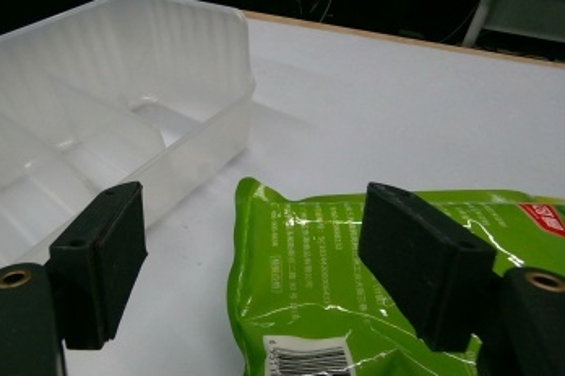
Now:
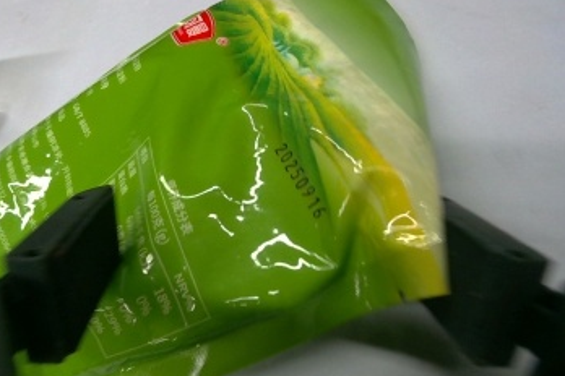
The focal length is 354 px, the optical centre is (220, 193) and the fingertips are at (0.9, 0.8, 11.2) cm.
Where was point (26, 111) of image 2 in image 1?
[271, 156]
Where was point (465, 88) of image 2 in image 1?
out of view
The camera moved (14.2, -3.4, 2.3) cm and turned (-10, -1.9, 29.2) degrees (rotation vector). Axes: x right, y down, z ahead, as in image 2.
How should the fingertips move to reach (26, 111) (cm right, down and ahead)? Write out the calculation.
Match in image 1: (271, 156)
Lens distortion: small
Without the rotation = (271, 156) rotated by (10, 1.9, -29.2) degrees = (243, 70)
Shift in x = 243 - 26 = 217 px
Pixels from centre = 243 - 220 = 23 px
Depth = (focal length * move right - pixels from centre * move ahead) / shift = (354 * 14.2 - 23 * 2.3) / 217 = (5026.8 - 52.9) / 217 = 4973.9 / 217 = 22.9 cm
Right of the camera ~ -12.7 cm
Down from the camera ~ -5.4 cm
Offset = (right, down, depth) - fingertips = (-12.7, -5.4, 22.9) - (0.9, 0.8, 11.2) = (-13.6, -6.2, 11.7) cm
Between the fingers? no
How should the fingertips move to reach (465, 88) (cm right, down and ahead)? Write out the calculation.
Match in image 1: out of view, so can't triangulate
Depth ~ 11.8 cm
Right of the camera = (x - centre x) * depth / focal length = (465 - 220) * 11.8 / 354 = 8.2 cm
Down from the camera = (y - centre y) * depth / focal length = (88 - 193) * 11.8 / 354 = -3.5 cm
Offset = (right, down, depth) - fingertips = (8.2, -3.5, 11.8) - (0.9, 0.8, 11.2) = (7.3, -4.3, 0.6) cm
Between the fingers? no
